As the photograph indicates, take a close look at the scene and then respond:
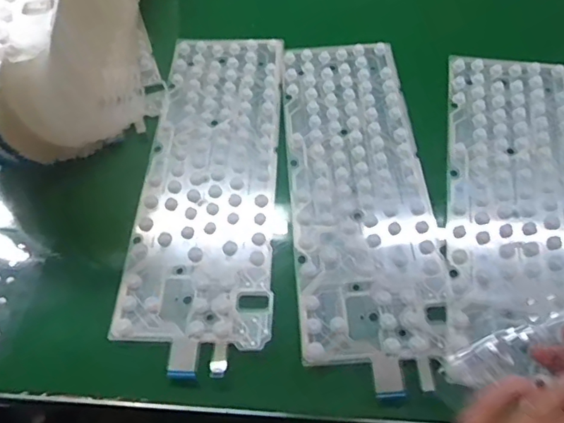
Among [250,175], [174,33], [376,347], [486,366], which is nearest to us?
[486,366]

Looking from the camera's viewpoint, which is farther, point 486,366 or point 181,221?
point 181,221

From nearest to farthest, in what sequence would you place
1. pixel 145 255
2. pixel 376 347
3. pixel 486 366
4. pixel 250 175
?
pixel 486 366, pixel 376 347, pixel 145 255, pixel 250 175

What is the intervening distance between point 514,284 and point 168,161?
1.039ft

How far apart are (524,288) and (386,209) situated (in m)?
0.124

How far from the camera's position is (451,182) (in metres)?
0.446

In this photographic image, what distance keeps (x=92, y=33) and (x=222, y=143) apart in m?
0.159

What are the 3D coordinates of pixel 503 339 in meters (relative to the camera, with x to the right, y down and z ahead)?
(0.146, 0.084, 0.331)

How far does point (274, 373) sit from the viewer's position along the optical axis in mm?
361

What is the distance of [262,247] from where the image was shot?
1.373 ft

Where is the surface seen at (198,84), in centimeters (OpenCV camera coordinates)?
(-8.7, -13.3, 52.6)

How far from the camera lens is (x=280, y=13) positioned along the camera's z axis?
76.6 centimetres

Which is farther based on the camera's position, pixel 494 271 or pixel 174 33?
pixel 174 33

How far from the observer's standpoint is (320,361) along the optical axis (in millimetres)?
365

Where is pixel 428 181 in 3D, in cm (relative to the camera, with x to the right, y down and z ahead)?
(13.1, -2.6, 44.8)

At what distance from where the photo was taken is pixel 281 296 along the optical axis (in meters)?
0.393

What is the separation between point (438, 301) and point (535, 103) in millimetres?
234

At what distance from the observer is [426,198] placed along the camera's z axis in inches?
17.21

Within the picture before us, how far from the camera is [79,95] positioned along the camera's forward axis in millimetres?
445

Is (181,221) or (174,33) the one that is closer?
(181,221)

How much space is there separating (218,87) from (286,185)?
0.471 feet

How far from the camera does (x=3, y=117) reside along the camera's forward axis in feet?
1.283

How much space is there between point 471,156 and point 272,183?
183 millimetres
